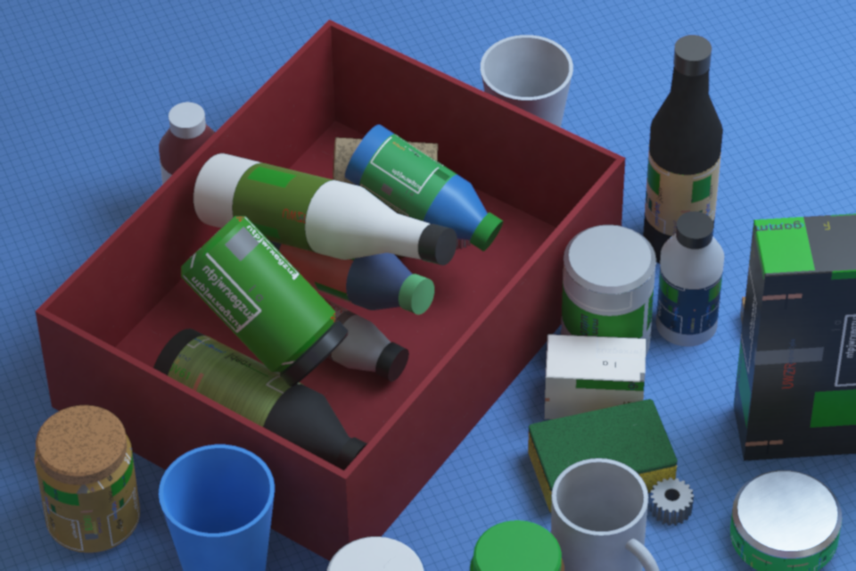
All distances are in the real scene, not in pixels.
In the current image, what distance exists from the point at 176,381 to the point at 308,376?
0.18 metres

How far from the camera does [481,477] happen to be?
2.30 meters

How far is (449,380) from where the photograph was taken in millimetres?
2244

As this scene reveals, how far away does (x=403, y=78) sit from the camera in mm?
2463

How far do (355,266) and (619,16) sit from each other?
47.1cm

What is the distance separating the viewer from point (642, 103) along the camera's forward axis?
8.457 feet

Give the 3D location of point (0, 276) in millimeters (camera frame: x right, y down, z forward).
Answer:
(-365, -8, 2449)

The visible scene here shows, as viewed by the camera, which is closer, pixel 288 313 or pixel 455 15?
pixel 288 313

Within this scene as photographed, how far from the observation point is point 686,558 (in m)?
2.25

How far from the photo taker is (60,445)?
2.20 meters

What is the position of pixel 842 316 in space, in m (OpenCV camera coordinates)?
(0.315, 0.023, 2.181)

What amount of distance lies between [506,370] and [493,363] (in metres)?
0.03

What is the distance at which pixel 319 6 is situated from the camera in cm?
266.6

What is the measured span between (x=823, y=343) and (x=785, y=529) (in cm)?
14.8

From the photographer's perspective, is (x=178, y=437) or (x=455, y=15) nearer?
(x=178, y=437)

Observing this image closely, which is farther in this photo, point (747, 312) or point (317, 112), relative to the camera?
point (317, 112)

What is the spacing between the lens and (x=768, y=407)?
7.407 ft
